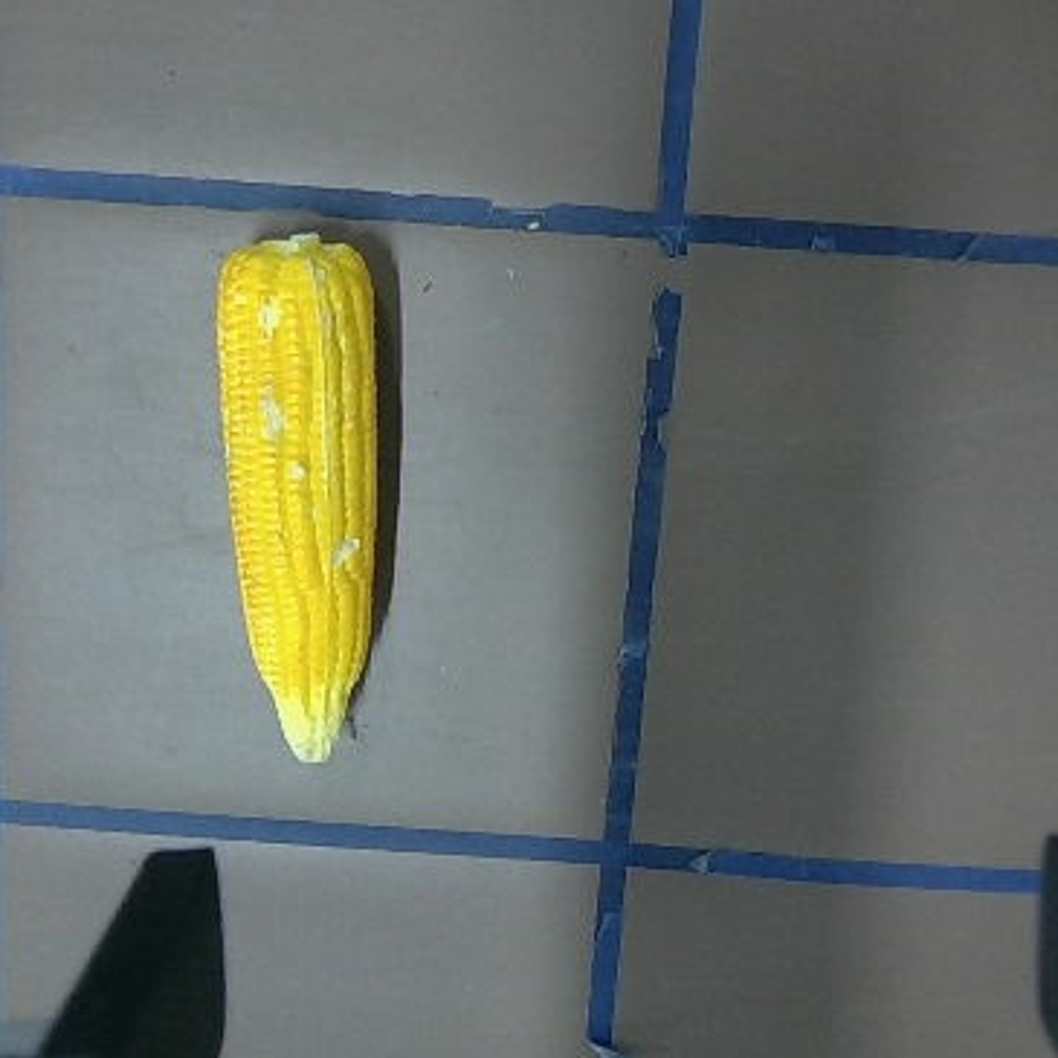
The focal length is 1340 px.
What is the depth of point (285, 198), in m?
0.462
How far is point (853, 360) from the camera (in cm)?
47.1
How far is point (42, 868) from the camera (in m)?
0.513
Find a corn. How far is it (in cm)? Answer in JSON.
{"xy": [297, 389], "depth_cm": 42.5}
